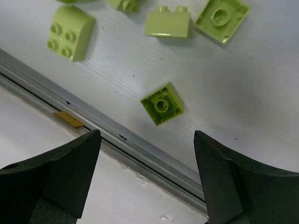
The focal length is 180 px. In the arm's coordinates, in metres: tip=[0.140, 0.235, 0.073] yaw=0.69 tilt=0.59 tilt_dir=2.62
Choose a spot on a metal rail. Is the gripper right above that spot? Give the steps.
Metal rail: pixel (116, 135)
Where the gripper would land: (157, 117)
Offset right in the image ≈ -0.057 m
Offset up in the image ≈ -0.037 m
Image right, in the arm's axes = (cos(yaw), sin(yaw)) = (cos(0.69), sin(0.69)) = (0.771, 0.637)
Image up, in the arm's axes = (-sin(yaw), cos(yaw)) = (-0.637, 0.771)
Move = offset right × image right + offset up × image up = -0.057 × (0.771, 0.637) + (-0.037) × (-0.637, 0.771) = (-0.020, -0.065) m
Goal = tip + move = (0.140, 0.235) + (-0.020, -0.065) = (0.120, 0.170) m
Length of the move = √((-0.020)² + (-0.065)²) = 0.068 m
Lined up (within 0.02 m)? 0.068 ≥ 0.02, so no
